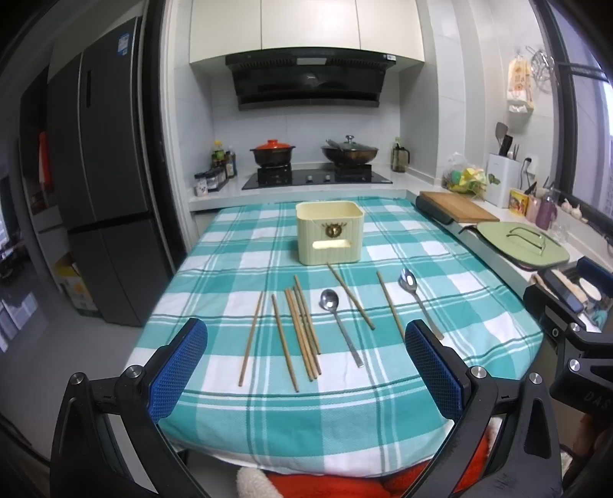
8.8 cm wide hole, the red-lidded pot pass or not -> No.
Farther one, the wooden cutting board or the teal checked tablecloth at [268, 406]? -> The wooden cutting board.
